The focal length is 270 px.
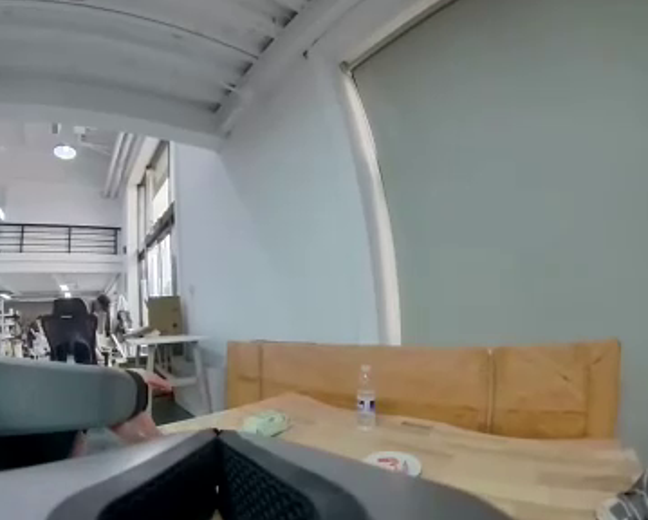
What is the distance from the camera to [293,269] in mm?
1581

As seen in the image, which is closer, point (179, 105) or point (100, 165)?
point (179, 105)

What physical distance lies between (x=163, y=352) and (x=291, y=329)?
172.0 cm

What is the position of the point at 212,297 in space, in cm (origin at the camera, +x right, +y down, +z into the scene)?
(-94.9, 30.9, 219.8)

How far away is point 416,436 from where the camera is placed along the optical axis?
0.816 meters

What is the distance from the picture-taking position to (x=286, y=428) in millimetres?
874

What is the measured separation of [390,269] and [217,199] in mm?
1616

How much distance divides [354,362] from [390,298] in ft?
1.084

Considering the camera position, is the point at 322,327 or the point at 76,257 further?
the point at 76,257

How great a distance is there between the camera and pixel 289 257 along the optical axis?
5.277ft

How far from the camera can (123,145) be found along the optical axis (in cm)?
451.5

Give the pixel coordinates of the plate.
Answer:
[390,463]

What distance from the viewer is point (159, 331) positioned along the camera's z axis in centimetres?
232.2

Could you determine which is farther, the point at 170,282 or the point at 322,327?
the point at 170,282

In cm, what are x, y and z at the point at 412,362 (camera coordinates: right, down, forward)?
(35.3, 37.4, 103.8)

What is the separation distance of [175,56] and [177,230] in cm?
186.4

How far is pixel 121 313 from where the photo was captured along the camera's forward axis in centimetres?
439.4

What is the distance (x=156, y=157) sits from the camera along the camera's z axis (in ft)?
16.103
